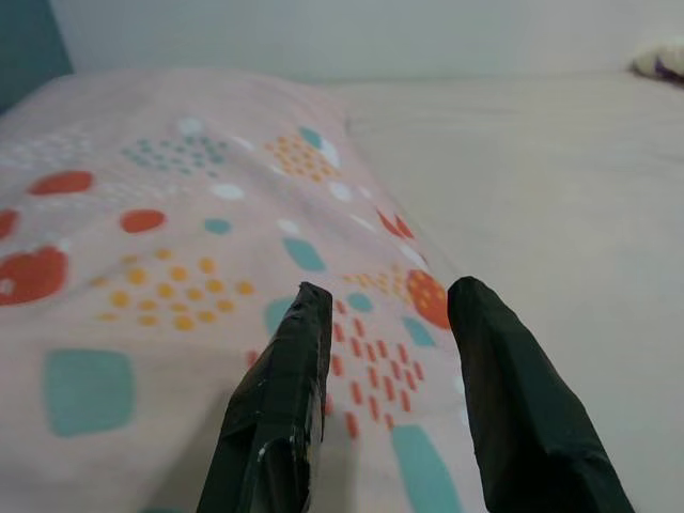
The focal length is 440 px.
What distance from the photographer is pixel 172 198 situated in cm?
23.0

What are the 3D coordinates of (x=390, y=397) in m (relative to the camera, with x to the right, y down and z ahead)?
(0.018, 0.056, 0.173)

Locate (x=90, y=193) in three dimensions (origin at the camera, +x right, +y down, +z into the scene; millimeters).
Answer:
(-131, -31, 225)

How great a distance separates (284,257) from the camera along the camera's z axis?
21.1 centimetres

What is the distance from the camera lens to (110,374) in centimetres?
14.0

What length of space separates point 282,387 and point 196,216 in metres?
0.168

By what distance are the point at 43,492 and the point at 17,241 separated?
118 mm

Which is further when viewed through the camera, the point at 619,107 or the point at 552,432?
the point at 619,107

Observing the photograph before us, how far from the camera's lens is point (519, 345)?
7.6cm

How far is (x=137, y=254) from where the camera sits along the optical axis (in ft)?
0.613

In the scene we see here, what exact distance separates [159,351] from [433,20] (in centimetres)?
92.6

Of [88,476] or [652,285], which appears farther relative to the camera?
[652,285]

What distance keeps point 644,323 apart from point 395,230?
0.249m

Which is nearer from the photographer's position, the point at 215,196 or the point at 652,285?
the point at 215,196

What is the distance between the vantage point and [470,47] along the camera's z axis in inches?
36.90

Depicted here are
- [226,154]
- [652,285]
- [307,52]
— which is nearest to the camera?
[226,154]

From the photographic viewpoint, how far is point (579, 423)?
0.064 m

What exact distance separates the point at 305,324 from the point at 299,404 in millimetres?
22

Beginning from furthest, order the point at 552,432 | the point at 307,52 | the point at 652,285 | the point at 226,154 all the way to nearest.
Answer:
the point at 307,52 > the point at 652,285 > the point at 226,154 > the point at 552,432

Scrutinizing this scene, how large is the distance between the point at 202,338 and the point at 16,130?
0.805ft

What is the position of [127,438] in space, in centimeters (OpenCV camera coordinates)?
(-6.5, 5.5, 13.1)

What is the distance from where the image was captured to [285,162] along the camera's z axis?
0.314 metres

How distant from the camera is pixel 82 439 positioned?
12.7 cm
